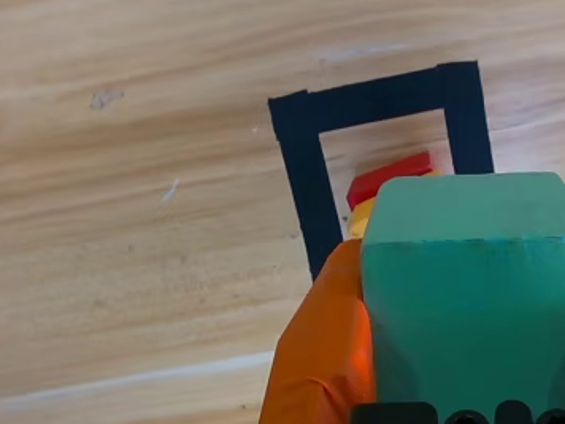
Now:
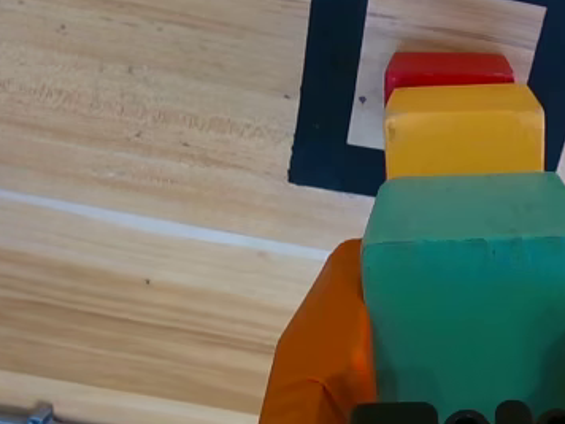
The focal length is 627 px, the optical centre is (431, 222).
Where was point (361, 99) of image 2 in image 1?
[343, 219]
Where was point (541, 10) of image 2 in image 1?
[440, 111]
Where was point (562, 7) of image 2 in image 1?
[454, 103]
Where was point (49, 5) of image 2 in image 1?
[118, 237]
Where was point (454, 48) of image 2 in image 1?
[393, 159]
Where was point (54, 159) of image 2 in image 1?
[151, 341]
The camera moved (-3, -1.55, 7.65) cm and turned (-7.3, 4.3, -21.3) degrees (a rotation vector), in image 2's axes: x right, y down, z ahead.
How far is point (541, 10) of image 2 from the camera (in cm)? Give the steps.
In image 1: (440, 111)
Lens distortion: small
With the camera's turn undone = (440, 111) rotated by (7.3, -4.3, 21.3) degrees = (449, 31)
Parallax in x = 449 - 541 = -92 px
Pixels from centre = 449 - 431 = 18 px
Depth = (focal length × move right - pixels from centre × move ahead) / parallax = (627 × (-3) - 18 × 7.65) / (-92) = (-1881 - 137.7) / (-92) = -2018.7 / (-92) = 21.9 cm
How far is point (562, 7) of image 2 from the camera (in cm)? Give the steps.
In image 1: (454, 103)
Lens distortion: small
With the camera's turn undone = (454, 103) rotated by (7.3, -4.3, 21.3) degrees = (466, 28)
Parallax in x = 466 - 562 = -96 px
Pixels from centre = 466 - 431 = 35 px
Depth = (focal length × move right - pixels from centre × move ahead) / parallax = (627 × (-3) - 35 × 7.65) / (-96) = (-1881 - 267.75) / (-96) = -2148.75 / (-96) = 22.4 cm
